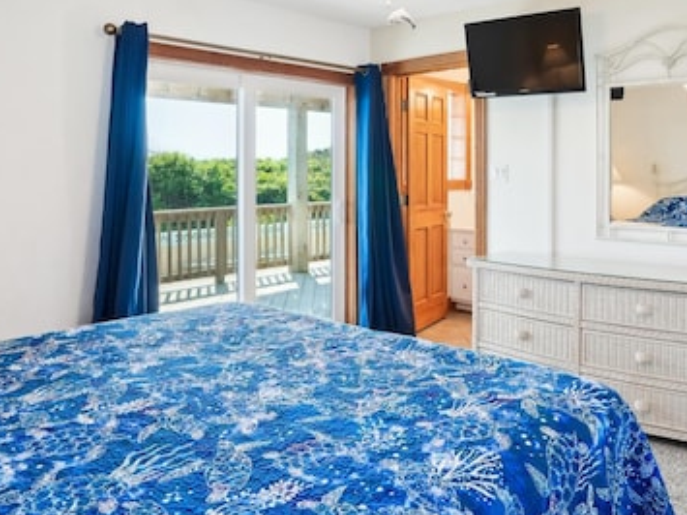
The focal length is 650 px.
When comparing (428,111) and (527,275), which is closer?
(527,275)

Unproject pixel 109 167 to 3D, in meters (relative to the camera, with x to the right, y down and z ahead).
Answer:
(-1.24, -0.49, 3.61)

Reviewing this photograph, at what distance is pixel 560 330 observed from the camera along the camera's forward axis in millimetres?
3456

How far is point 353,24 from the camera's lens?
4.85m

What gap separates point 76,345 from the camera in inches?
91.2

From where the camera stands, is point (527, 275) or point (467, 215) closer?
point (527, 275)

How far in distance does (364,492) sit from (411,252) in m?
4.24

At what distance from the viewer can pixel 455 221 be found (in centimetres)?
614

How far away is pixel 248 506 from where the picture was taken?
1167 mm

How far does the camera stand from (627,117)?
11.8 feet

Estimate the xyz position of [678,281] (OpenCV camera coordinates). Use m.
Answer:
(1.62, 0.12, 3.00)

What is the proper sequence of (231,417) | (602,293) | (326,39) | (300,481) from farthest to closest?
(326,39)
(602,293)
(231,417)
(300,481)

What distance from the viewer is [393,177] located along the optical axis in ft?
16.0

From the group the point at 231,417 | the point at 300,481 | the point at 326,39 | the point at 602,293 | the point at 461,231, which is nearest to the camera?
the point at 300,481

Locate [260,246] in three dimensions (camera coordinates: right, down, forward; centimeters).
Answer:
(-56, -8, 456)

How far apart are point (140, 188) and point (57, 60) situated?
0.77m

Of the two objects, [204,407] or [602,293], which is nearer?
[204,407]

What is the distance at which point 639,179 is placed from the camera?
360 centimetres

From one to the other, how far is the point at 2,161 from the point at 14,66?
471 millimetres

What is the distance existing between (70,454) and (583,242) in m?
3.22

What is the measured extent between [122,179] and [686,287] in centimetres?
294

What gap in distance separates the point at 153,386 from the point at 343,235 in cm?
326

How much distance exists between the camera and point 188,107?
4.08 m
